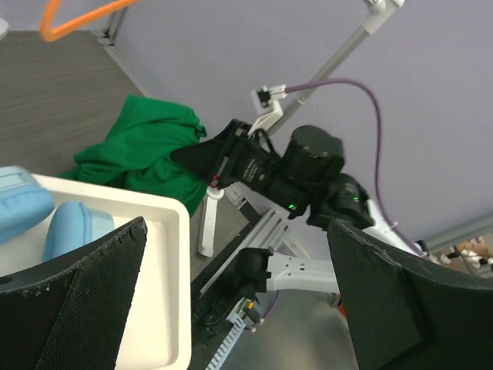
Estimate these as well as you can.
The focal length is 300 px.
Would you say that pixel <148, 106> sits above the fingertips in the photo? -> yes
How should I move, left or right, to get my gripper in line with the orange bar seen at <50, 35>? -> left
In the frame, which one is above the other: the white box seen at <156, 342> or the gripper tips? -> the gripper tips
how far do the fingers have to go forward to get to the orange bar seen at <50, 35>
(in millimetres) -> 232
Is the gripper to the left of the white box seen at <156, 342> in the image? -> no
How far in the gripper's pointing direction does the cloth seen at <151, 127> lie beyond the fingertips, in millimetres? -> 275
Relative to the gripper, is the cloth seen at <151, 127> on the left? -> yes
